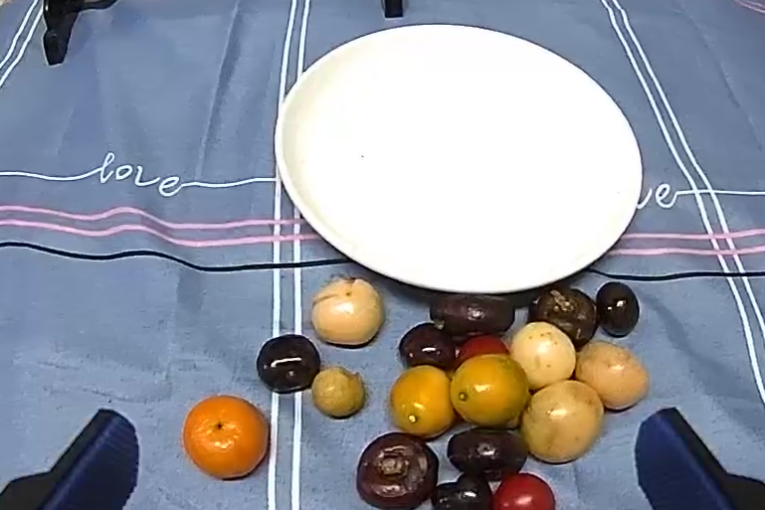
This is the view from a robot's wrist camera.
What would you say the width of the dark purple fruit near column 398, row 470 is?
4.1 cm
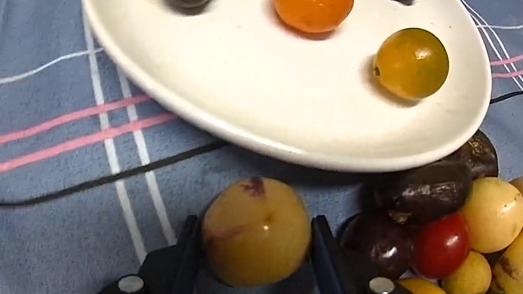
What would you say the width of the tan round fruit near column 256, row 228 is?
3.7 cm
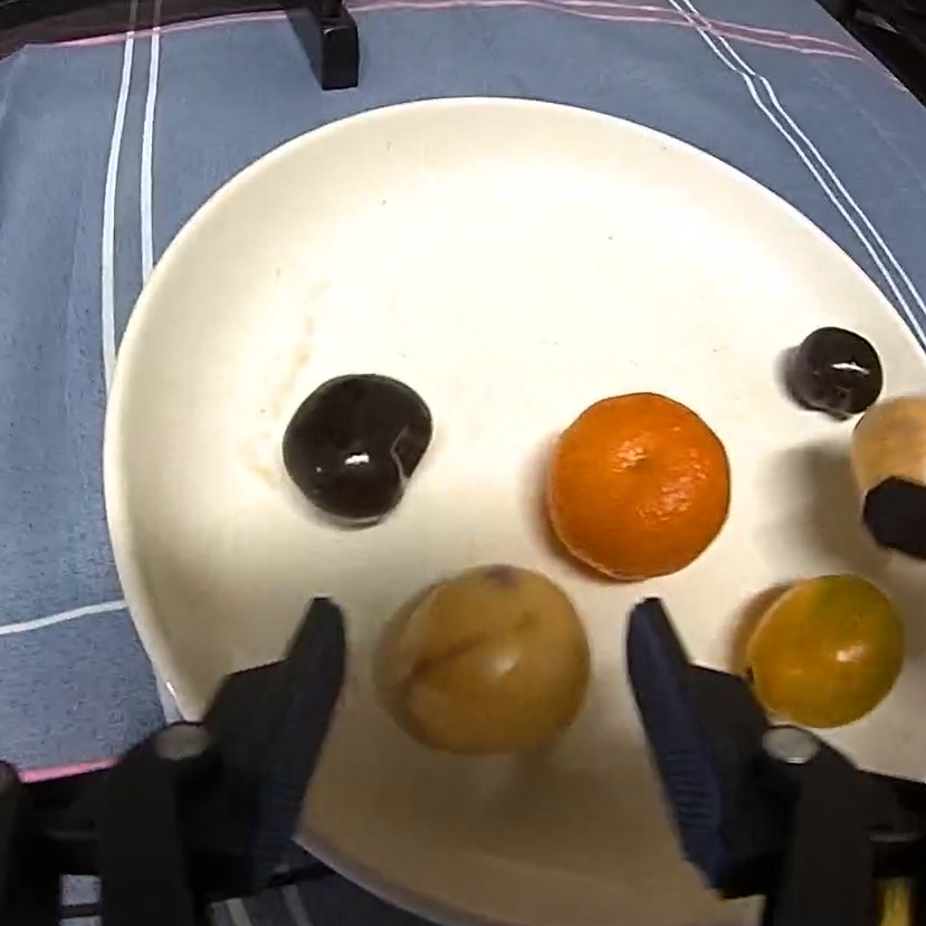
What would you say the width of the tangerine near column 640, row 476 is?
4.4 cm
